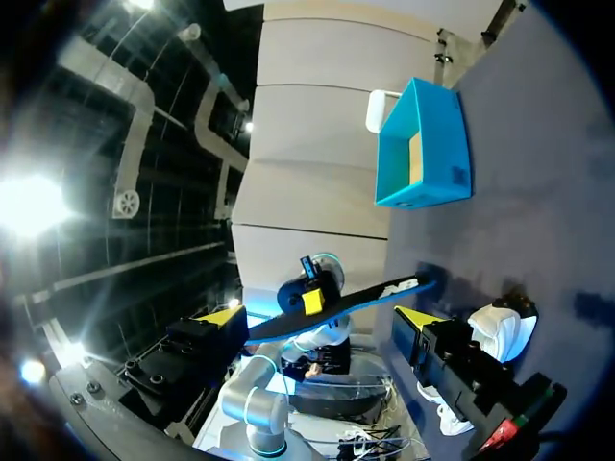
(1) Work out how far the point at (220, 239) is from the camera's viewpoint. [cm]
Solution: Maybe 567.8 cm.
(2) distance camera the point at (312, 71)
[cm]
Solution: 145.5 cm, roughly.
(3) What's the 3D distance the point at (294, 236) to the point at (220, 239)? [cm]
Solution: I'd say 487.3 cm.
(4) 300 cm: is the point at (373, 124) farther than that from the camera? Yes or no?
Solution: no
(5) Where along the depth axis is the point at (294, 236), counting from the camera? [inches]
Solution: 67.9 in, roughly.
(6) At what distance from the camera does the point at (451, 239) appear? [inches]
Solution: 17.3 in, roughly.
